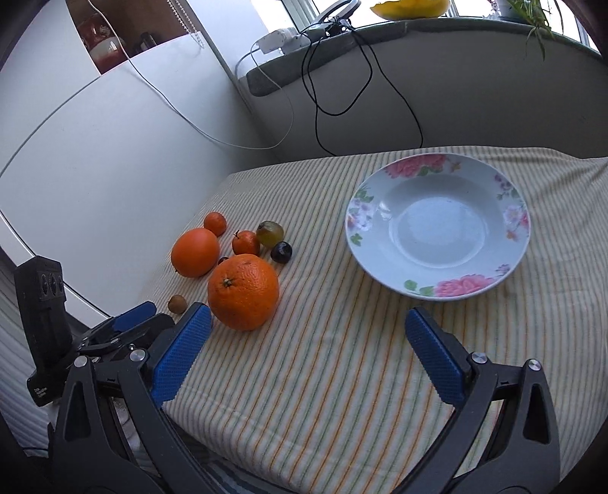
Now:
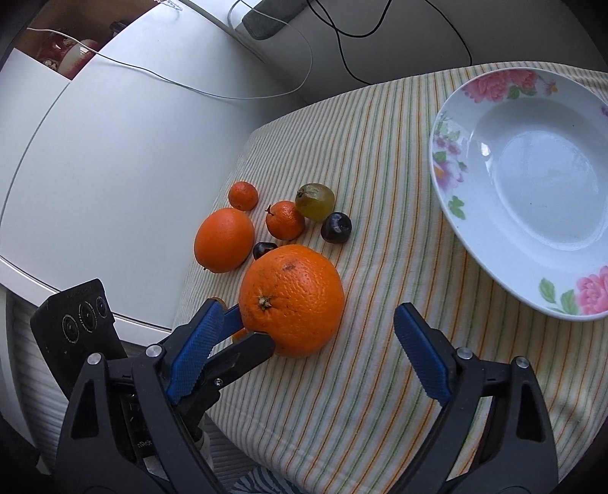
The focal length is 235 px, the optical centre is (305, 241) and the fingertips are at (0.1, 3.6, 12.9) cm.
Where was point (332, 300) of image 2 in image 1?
[271, 287]
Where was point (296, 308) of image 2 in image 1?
[247, 286]
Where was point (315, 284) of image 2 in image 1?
[261, 274]
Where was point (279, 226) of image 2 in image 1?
[241, 246]
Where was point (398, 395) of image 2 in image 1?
[312, 359]
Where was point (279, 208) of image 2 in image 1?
[243, 234]
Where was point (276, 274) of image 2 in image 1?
[238, 265]
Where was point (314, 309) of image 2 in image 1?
[259, 289]
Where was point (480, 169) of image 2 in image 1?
[382, 220]
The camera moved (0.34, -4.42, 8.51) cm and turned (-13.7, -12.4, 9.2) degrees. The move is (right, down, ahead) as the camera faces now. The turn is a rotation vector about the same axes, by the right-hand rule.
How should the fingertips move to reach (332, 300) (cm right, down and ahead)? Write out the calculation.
Same point in image 1: (271, 287)
Lens distortion: small
Corrected for the turn = (271, 287) rotated by (13.7, 12.4, -9.2) degrees = (325, 231)
Parallax in y = 231 - 300 = -69 px
Pixels from centre = 231 - 241 = -10 px
Depth = (focal length · move down - pixels from centre · move ahead) / parallax = (235 · (-4.42) - (-10) · 8.51) / (-69) = (-1038.7 - (-85.1)) / (-69) = -953.6 / (-69) = 13.8 cm
Right of the camera = (x - centre x) · depth / focal length = (332 - 305) · 13.8 / 235 = 1.6 cm
Down from the camera = (y - centre y) · depth / focal length = (300 - 241) · 13.8 / 235 = 3.5 cm
From the fingertips = (right, down, depth) - fingertips = (1.6, 3.5, 13.8) - (0.1, 3.6, 12.9) = (1.5, -0.1, 0.9) cm
Between the fingers? maybe
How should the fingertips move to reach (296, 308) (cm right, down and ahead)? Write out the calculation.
Same point in image 1: (247, 286)
Lens distortion: small
Corrected for the turn = (247, 286) rotated by (13.7, 12.4, -9.2) degrees = (303, 233)
Parallax in y = 233 - 308 = -75 px
Pixels from centre = 233 - 241 = -8 px
Depth = (focal length · move down - pixels from centre · move ahead) / parallax = (235 · (-4.42) - (-8) · 8.51) / (-75) = (-1038.7 - (-68.08)) / (-75) = -970.62 / (-75) = 12.9 cm
Right of the camera = (x - centre x) · depth / focal length = (296 - 305) · 12.9 / 235 = -0.5 cm
Down from the camera = (y - centre y) · depth / focal length = (308 - 241) · 12.9 / 235 = 3.7 cm
From the fingertips = (right, down, depth) - fingertips = (-0.5, 3.7, 12.9) - (0.1, 3.6, 12.9) = (-0.6, 0.1, 0.0) cm
Between the fingers? yes
